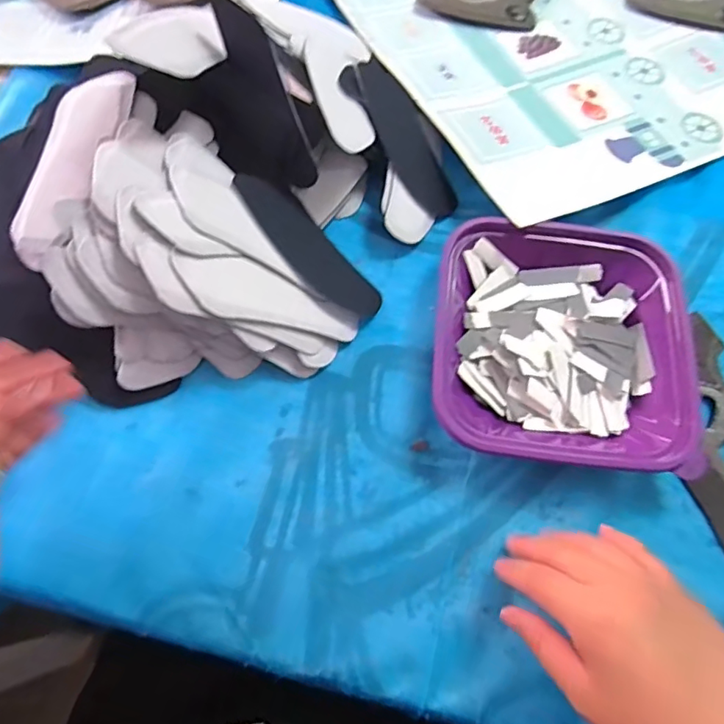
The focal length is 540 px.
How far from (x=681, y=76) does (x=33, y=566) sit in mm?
695

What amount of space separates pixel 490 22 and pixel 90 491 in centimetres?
56.6

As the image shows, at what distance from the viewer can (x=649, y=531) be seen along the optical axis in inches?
15.07

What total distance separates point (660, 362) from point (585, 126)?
9.10 inches

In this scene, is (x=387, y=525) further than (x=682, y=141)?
No

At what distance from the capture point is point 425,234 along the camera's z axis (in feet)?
1.484

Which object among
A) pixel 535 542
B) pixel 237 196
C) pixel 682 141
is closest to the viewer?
pixel 535 542

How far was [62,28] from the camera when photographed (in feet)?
1.702

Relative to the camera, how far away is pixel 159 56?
1.152ft

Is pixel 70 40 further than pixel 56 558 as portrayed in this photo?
Yes

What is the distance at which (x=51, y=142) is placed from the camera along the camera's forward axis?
0.393 meters

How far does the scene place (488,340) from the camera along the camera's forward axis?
40.8 cm

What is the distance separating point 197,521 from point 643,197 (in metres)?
0.448

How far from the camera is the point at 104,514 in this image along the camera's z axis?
38.3 centimetres

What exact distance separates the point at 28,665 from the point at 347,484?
2.124 ft

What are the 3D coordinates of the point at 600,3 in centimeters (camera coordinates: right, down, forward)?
(26.1, -39.4, 55.7)

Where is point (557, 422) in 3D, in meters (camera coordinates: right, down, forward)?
(0.140, 0.042, 0.394)

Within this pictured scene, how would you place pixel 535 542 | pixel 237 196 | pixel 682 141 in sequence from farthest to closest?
pixel 682 141
pixel 237 196
pixel 535 542

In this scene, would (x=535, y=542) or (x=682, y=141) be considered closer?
(x=535, y=542)

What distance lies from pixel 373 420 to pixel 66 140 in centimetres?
30.5

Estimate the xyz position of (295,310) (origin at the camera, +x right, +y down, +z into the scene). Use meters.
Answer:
(-0.049, -0.039, 0.400)

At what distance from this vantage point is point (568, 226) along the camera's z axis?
42.0 centimetres

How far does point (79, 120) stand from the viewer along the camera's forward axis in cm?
39.1
